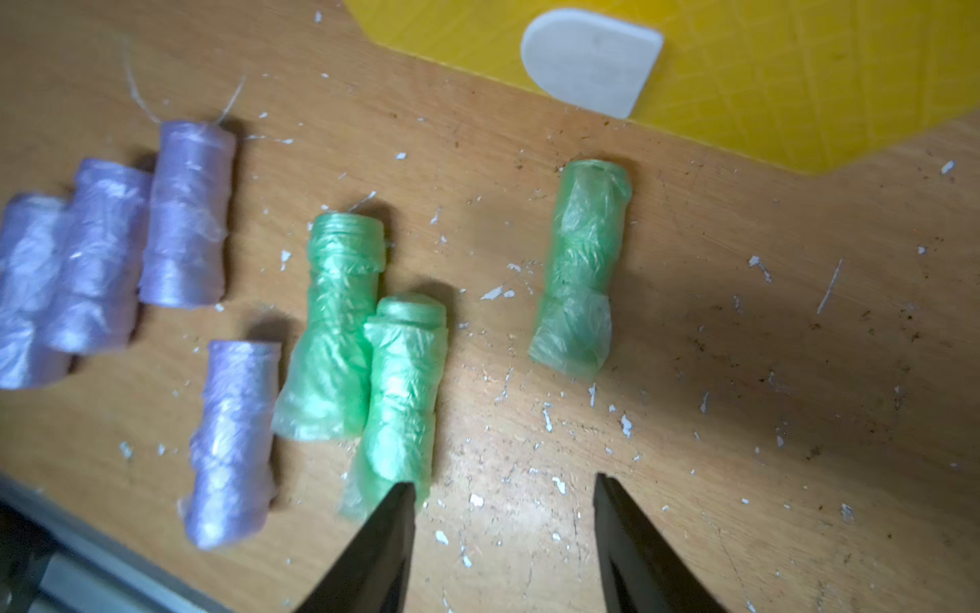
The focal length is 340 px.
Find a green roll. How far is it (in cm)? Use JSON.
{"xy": [573, 328], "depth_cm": 16.8}
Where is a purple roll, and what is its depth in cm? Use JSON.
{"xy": [181, 282], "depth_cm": 19.7}
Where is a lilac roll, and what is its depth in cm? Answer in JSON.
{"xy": [233, 437], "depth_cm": 18.7}
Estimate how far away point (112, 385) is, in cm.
22.9
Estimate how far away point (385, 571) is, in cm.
7.9
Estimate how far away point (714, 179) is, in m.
0.20
